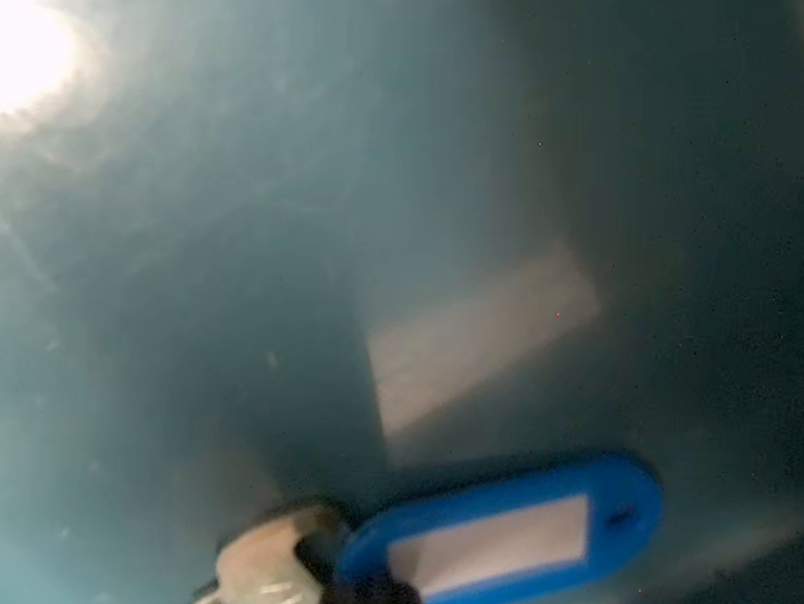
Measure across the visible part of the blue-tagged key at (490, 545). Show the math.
Physical size ≈ 4.6 cm
Opposite edges: (340, 582), (661, 504)
Size in the image = √((661 − 340)² + (582 − 504)²) = 330 px
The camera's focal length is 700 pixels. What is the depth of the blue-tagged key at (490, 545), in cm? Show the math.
Distance from the camera = focal length × physical size ÷ size in the image = 700 × 4.6 ÷ 330 = 9.8 cm
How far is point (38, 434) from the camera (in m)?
0.09
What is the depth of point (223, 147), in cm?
7.5
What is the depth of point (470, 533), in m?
0.09
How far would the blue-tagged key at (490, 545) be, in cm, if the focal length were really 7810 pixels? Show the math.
Distance from the camera = focal length × physical size ÷ size in the image = 7810 × 4.6 ÷ 330 = 108.9 cm
